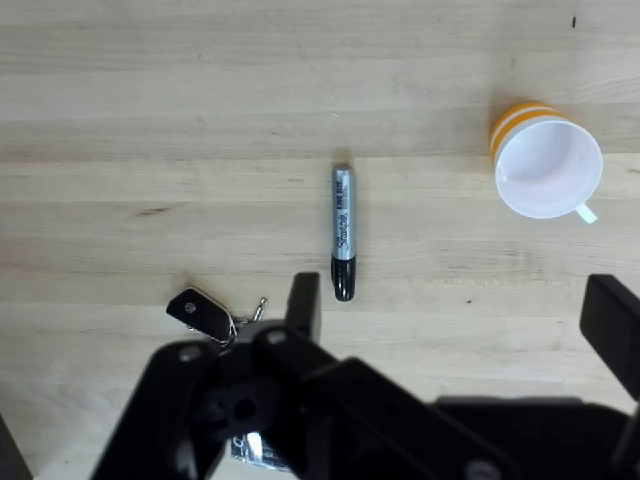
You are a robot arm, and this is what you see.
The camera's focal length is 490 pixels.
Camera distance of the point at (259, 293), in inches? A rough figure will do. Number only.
21

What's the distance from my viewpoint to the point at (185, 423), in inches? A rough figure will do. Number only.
4

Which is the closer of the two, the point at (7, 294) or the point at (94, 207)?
point at (94, 207)

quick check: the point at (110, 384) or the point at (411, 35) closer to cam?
point at (411, 35)

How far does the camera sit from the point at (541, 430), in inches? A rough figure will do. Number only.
3

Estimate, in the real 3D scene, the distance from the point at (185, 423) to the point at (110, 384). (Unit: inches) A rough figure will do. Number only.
25

